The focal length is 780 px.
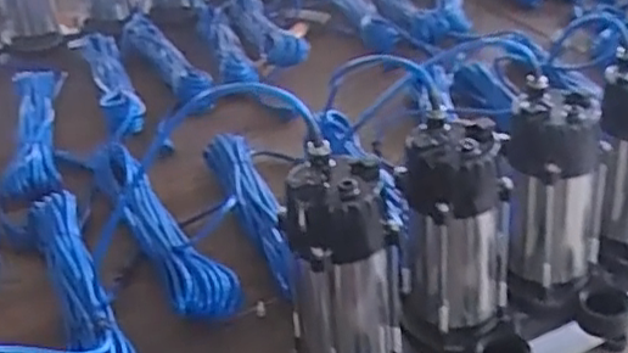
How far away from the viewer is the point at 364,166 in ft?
2.195

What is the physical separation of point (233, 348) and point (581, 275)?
0.386 meters

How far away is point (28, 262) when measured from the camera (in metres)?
0.955

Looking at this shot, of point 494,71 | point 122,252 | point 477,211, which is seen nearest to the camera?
point 477,211

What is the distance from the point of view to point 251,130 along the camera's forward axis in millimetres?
1232

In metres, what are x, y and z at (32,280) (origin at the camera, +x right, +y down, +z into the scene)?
(-0.322, 0.119, 0.928)

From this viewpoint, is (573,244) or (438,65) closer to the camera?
(573,244)

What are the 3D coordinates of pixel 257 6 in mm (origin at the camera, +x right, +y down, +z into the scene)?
(-105, -317, 1458)

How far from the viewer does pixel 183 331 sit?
87.0 cm

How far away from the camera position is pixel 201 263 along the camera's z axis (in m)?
0.875

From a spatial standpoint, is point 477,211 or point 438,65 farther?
point 438,65

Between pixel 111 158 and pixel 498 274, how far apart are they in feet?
1.738

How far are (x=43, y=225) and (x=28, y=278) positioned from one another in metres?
0.067

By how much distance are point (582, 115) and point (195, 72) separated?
2.397 feet

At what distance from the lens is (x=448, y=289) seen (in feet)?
2.461

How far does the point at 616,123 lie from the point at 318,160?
1.118ft

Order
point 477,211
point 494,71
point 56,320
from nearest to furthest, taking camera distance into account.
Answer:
point 477,211
point 56,320
point 494,71

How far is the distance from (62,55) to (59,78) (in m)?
0.105

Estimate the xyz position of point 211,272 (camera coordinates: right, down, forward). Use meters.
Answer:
(-0.111, 0.104, 0.861)

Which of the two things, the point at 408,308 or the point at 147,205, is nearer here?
the point at 408,308

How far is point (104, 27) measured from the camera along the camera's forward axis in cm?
151.6

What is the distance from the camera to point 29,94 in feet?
4.118

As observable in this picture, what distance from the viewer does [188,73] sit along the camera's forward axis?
128.9 centimetres
